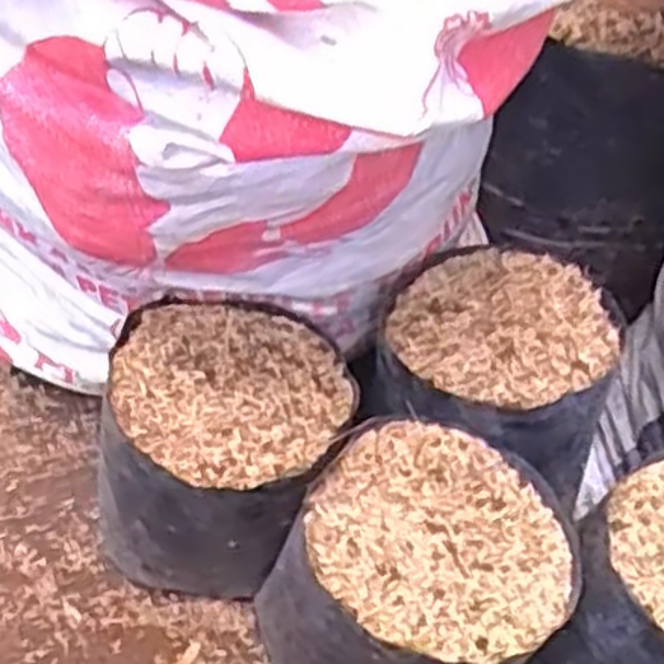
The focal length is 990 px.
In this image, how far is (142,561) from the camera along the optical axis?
656 mm

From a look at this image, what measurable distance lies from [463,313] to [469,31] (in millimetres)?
256

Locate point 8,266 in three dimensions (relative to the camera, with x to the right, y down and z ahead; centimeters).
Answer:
(-25.8, -5.2, 77.1)

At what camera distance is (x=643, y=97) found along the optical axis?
78.7 cm

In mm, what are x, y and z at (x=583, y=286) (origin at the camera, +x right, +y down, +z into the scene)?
(167, -28, 698)

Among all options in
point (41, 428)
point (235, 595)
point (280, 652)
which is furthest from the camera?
point (41, 428)

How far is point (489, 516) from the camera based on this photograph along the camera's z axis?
59.0 cm

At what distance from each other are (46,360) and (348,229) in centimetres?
30.5

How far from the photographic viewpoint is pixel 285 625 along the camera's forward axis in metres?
0.593

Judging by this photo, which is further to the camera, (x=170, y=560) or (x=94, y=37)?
(x=170, y=560)

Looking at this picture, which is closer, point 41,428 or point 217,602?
point 217,602

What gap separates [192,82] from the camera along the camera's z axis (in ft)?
1.457

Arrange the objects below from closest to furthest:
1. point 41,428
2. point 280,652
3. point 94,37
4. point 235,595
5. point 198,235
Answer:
point 94,37
point 198,235
point 280,652
point 235,595
point 41,428

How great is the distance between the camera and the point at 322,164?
501 millimetres

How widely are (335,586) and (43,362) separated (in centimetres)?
36.2

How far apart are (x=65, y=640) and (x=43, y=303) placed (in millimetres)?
261

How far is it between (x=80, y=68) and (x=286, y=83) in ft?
0.360

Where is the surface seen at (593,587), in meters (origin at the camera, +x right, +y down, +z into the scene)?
(0.146, 0.144, 0.562)

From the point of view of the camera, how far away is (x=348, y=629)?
53.2 centimetres

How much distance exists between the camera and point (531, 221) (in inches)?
34.17

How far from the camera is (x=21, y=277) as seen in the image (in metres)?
0.763

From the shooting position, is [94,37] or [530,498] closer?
[94,37]

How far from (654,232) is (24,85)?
0.553 meters
